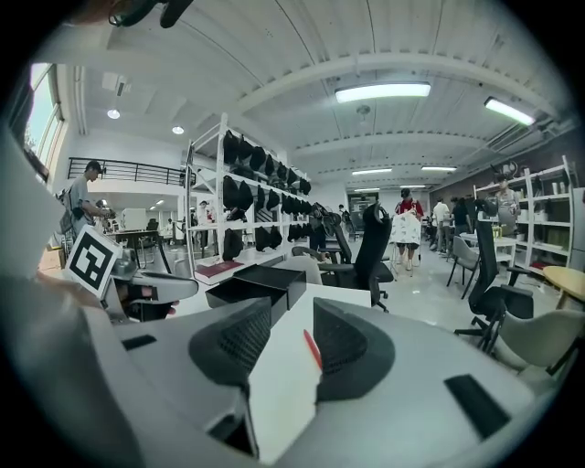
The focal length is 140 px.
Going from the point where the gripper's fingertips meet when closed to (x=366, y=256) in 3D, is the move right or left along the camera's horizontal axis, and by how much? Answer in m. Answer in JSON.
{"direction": "right", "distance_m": 0.599}

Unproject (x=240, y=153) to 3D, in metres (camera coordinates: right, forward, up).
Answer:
(-0.439, 1.053, 0.681)

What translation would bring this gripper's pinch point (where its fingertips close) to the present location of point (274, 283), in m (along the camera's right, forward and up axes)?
(-0.048, 0.312, -0.110)

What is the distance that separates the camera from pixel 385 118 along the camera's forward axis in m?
1.798

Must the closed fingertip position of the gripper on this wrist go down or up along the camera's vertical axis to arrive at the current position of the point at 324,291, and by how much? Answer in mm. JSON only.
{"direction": "down", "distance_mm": 168}

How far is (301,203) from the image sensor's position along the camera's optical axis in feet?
7.088

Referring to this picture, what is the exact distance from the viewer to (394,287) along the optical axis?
67.52 inches

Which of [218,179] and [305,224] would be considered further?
[305,224]

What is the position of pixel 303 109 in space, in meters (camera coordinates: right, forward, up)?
(0.181, 1.811, 2.015)

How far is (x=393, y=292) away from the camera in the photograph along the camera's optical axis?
1.585m

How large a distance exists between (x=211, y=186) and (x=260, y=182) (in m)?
0.735

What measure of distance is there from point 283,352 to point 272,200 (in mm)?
1398

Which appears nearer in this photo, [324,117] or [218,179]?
[218,179]

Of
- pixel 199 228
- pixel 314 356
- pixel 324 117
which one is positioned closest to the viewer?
pixel 314 356

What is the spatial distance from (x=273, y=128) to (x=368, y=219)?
2496 mm

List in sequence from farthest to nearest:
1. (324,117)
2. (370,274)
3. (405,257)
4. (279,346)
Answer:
(405,257) > (324,117) > (370,274) > (279,346)

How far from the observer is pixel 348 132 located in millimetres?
2408

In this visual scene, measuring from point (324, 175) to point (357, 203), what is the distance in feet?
5.006

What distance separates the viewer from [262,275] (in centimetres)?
48.9

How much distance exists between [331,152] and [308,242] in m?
2.470

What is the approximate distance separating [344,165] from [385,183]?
1596 millimetres

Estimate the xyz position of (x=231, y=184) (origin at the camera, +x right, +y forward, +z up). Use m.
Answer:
(-0.467, 0.989, 0.373)

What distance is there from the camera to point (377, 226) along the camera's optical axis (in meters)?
0.900

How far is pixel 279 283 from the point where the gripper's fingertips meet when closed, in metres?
0.329

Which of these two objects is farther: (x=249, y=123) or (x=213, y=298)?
(x=249, y=123)

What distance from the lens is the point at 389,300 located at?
4.724 feet

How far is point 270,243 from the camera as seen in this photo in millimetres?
1408
